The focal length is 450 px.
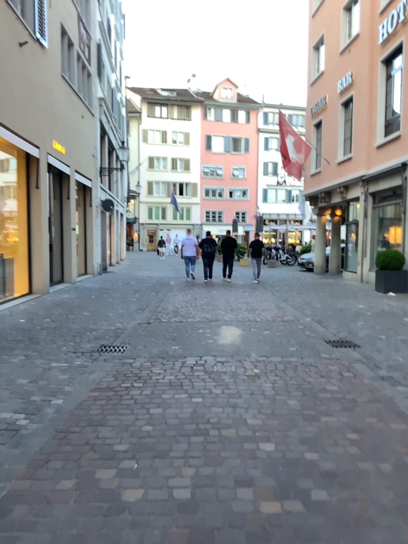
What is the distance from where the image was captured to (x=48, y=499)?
2193 millimetres

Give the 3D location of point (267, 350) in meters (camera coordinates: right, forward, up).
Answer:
(0.72, 4.98, -0.94)

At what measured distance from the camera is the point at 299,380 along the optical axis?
157 inches

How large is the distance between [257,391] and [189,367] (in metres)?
0.88

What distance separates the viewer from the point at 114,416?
322cm

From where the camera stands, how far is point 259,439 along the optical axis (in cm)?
279

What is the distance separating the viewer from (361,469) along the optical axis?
2436 mm

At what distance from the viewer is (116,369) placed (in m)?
4.32

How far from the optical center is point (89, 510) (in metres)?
2.09

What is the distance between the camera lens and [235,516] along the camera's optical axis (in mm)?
2010

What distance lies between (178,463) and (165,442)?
293mm

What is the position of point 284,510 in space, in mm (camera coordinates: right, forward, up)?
(375, 2062, -1121)

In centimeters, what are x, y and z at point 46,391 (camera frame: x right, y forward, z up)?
(-132, 378, -105)

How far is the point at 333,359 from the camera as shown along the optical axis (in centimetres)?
463

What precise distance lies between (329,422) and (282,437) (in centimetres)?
43
